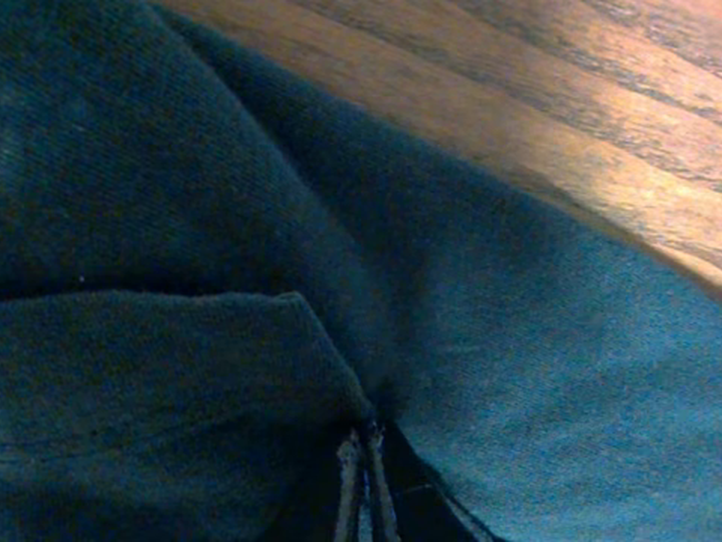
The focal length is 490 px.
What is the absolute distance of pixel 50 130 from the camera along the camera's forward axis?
69mm

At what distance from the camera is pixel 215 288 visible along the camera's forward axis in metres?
0.081

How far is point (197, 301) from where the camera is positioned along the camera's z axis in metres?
0.079

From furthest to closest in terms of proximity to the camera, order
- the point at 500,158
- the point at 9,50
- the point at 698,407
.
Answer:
the point at 698,407, the point at 500,158, the point at 9,50

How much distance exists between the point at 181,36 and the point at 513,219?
64 millimetres

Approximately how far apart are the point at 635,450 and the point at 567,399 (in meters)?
0.025

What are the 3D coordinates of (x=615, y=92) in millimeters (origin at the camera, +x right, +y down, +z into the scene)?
(50, -35, 95)

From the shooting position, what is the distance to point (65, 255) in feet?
0.243

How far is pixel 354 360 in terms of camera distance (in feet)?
0.297

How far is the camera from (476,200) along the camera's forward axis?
9.0 centimetres

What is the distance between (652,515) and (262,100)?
0.133m

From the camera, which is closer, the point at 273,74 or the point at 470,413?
the point at 273,74

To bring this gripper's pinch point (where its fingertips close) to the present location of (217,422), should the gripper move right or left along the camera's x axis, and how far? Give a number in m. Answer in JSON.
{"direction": "left", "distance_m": 0.025}

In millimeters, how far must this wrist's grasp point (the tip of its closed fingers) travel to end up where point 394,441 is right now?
17

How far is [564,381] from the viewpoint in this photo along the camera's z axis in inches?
4.11

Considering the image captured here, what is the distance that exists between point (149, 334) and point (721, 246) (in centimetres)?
12.4

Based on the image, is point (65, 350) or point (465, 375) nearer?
point (65, 350)

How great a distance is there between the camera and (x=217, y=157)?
0.247ft

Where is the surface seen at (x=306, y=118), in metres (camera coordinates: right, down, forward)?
(-0.009, -0.025, 0.079)

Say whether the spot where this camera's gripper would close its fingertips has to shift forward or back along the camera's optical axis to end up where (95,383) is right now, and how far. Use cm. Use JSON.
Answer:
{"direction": "back", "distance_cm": 1.7}

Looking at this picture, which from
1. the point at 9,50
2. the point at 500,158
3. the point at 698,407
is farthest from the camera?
the point at 698,407

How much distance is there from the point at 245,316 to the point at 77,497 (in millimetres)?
43

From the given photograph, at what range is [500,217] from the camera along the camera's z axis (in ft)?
0.302

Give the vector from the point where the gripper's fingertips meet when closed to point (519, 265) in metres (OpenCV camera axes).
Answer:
(0.031, -0.035, 0.000)

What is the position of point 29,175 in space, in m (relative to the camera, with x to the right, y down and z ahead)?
(-0.048, -0.014, 0.070)

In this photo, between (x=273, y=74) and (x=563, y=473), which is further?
(x=563, y=473)

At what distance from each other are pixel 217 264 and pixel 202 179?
0.045 feet
